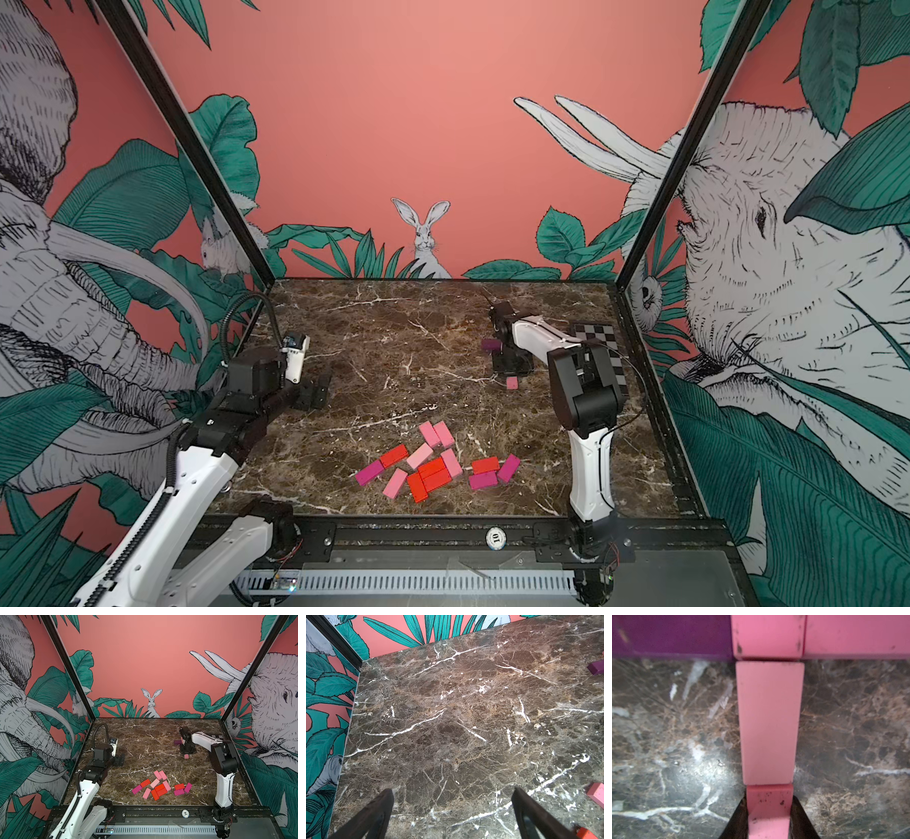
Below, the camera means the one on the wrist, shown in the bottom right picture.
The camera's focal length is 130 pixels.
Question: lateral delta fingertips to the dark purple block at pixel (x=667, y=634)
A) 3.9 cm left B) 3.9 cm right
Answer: A

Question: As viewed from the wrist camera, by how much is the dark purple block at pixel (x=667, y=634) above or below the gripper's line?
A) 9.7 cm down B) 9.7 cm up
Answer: B

